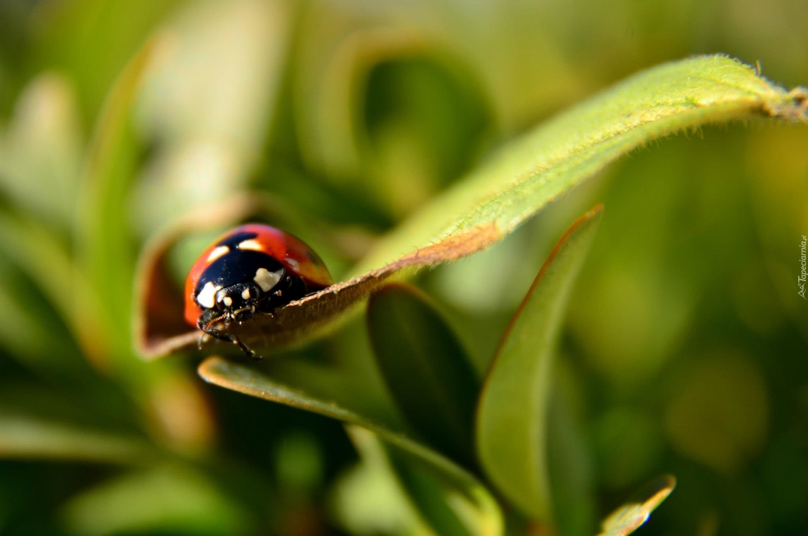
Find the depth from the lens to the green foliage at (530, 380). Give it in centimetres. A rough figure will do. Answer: 4 cm
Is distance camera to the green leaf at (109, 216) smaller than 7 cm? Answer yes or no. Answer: Yes
